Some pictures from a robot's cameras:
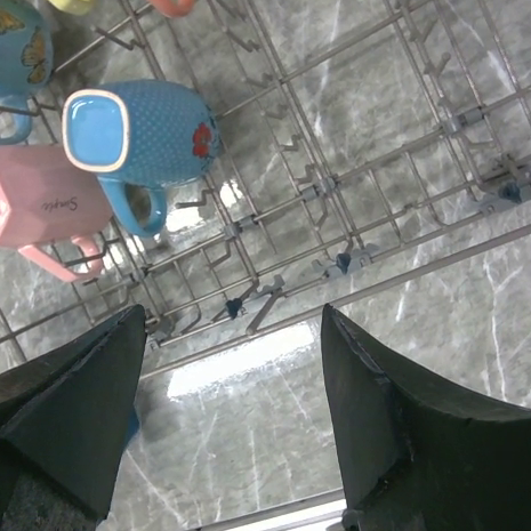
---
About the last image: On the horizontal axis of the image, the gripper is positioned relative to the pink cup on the right.
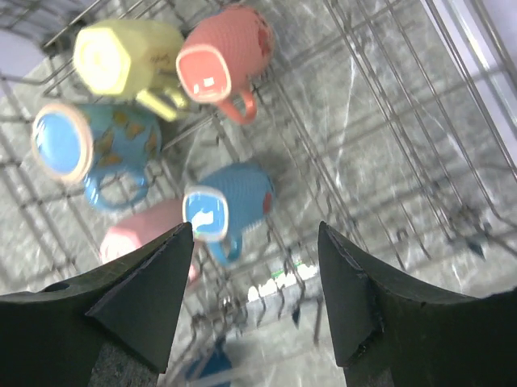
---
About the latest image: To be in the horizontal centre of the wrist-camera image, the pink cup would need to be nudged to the right.
